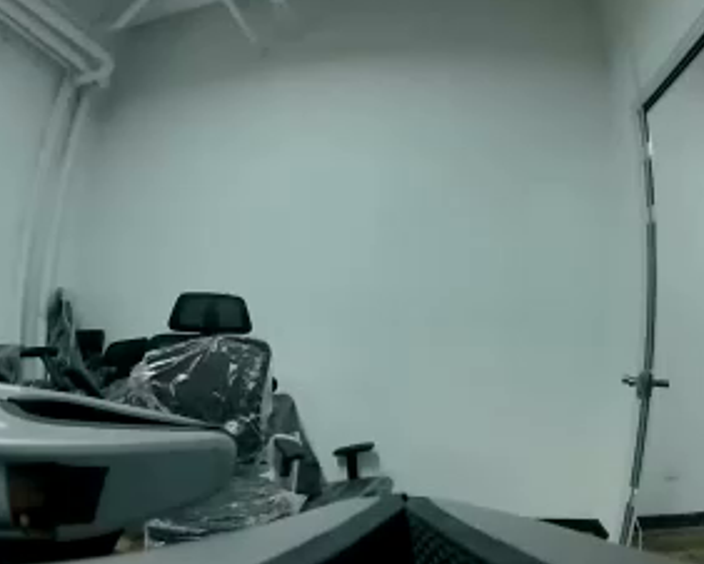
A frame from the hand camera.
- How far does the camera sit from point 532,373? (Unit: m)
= 1.60
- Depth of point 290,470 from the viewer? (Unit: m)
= 1.24
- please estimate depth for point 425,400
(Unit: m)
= 1.73
